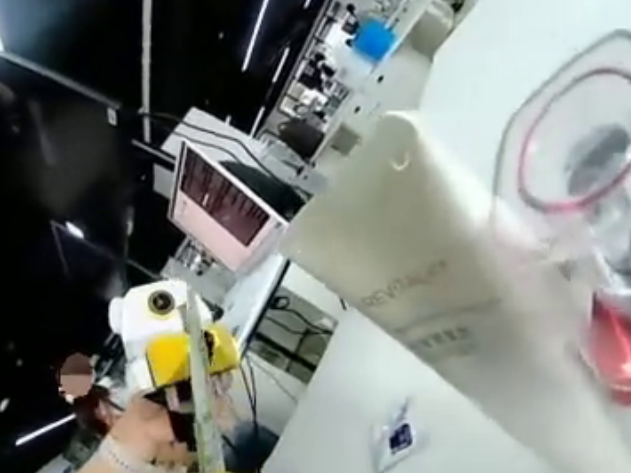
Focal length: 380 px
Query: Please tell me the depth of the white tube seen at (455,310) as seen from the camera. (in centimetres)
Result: About 7.4 centimetres.
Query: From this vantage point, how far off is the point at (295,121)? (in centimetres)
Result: About 369.0 centimetres.
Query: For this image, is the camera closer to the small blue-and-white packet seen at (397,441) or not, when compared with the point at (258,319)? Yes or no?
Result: Yes.
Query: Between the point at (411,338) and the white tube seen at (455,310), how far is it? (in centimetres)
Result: About 2.2 centimetres.
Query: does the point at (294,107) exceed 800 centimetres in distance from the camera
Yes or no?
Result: No.
